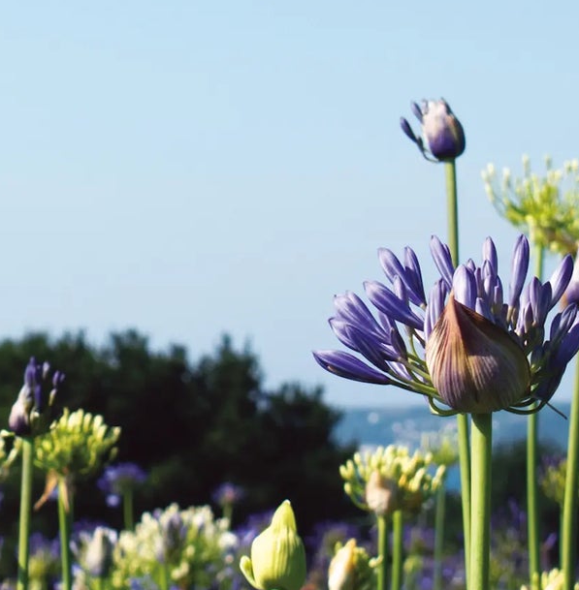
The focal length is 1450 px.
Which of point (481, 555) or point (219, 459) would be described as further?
point (219, 459)

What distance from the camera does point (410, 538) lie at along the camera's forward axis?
355 inches

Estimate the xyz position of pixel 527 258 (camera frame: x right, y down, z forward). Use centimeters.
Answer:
(24, -4, 146)

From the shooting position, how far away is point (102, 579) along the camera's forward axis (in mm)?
5629

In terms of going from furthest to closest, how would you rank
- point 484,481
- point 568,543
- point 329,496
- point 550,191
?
point 329,496 > point 550,191 > point 568,543 > point 484,481

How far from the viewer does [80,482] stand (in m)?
4.05

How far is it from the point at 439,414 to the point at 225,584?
18.4 feet

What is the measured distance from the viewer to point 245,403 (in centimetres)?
3210

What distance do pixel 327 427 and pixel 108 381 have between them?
5073 millimetres

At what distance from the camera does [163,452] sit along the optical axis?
32.2m

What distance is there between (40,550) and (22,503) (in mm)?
5355

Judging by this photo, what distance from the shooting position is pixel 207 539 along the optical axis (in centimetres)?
500

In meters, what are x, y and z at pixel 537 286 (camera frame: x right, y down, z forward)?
(0.25, -0.01, 1.44)

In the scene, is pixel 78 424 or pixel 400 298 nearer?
pixel 400 298

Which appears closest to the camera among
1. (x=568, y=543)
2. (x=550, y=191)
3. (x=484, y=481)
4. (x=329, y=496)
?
(x=484, y=481)

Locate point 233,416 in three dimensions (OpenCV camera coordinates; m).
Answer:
(-1.23, 2.68, 31.75)

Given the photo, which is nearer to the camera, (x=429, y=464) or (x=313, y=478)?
(x=429, y=464)

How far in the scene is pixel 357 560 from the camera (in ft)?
9.89

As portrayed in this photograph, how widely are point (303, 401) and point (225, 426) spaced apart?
1890 millimetres

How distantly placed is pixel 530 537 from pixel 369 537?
5.23m

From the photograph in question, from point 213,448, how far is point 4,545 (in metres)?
22.7

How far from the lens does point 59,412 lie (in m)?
2.93

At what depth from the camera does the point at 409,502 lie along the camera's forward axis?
11.0 ft
